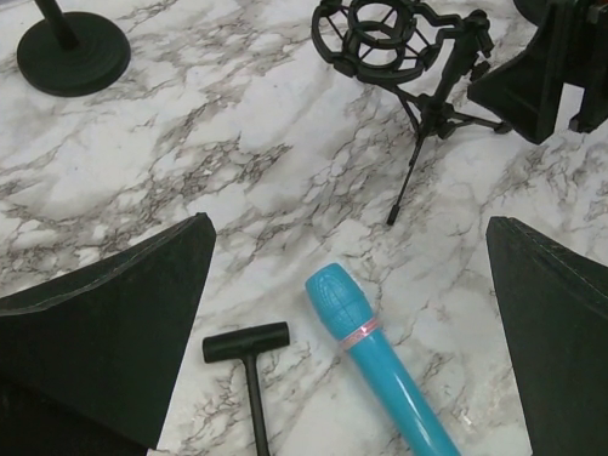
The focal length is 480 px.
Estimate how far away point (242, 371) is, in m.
0.409
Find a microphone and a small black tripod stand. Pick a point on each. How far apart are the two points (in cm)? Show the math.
Microphone: at (344, 311), depth ~ 40.7 cm
Small black tripod stand: at (365, 36), depth ~ 34.6 cm
Offset across the image ~ 21.8 cm
Depth offset = 40.7 - 34.6 = 6.1 cm
Distance = sqrt(offset across the image**2 + depth offset**2) = sqrt(21.8**2 + 6.1**2) = 22.6 cm
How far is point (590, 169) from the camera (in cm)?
57.5
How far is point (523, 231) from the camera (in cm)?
12.5
